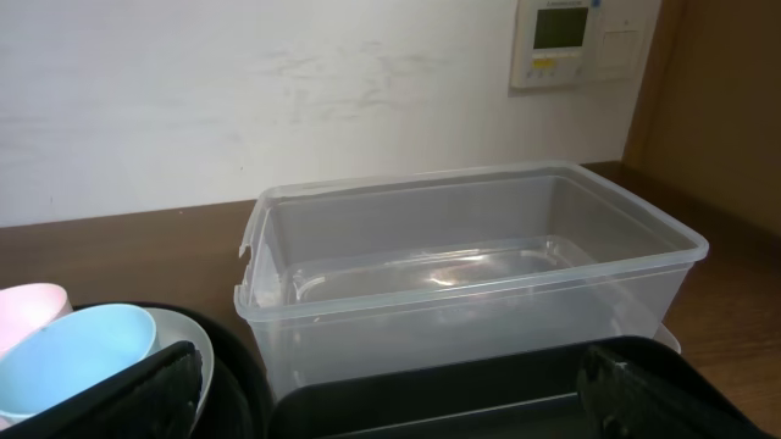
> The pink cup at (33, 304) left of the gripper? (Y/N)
Y
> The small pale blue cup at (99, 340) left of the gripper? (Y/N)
Y
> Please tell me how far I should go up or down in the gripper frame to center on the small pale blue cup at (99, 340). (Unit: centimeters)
9.9 centimeters down.
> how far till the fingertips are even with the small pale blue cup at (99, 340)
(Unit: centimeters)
Approximately 11.7 centimeters.
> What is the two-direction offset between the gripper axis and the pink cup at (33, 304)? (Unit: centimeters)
23.8 centimeters left; 9.1 centimeters down.
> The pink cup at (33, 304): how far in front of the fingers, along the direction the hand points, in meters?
Approx. 0.142 meters.
